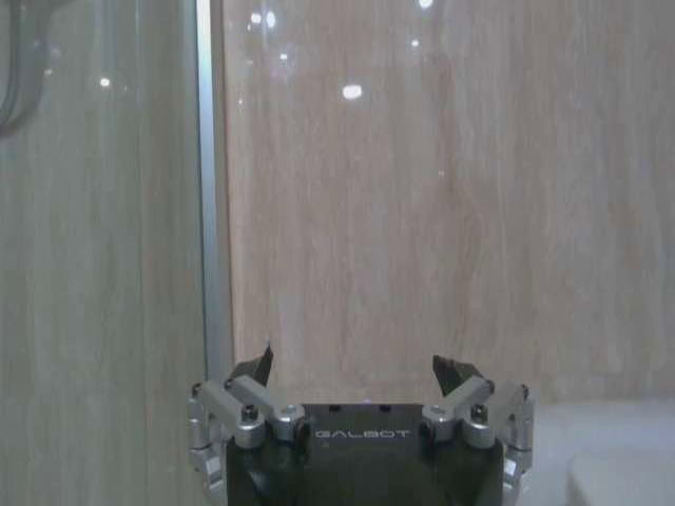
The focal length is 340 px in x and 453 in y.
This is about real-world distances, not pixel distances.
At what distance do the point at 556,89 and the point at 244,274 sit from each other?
1.560ft

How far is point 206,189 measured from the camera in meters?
0.438

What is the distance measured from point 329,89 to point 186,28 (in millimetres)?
198

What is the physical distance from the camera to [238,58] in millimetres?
511

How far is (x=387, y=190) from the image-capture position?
476 millimetres

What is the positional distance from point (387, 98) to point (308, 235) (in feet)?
0.610

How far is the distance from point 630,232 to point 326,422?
498 mm

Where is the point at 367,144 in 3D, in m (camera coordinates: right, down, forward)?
(0.038, -0.124, 0.484)

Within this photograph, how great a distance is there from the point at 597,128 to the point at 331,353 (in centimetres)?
42.2

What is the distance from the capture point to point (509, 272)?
0.444 meters

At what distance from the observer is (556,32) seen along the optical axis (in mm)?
474

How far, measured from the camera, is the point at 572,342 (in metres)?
0.437

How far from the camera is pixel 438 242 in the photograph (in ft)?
1.514

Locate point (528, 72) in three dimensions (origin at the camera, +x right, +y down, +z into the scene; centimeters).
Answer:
(26.3, -19.8, 47.2)

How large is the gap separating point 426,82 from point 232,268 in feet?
1.115

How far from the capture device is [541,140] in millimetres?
458

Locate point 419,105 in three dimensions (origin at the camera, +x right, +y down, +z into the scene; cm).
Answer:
(11.1, -16.5, 48.2)

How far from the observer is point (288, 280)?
0.479m
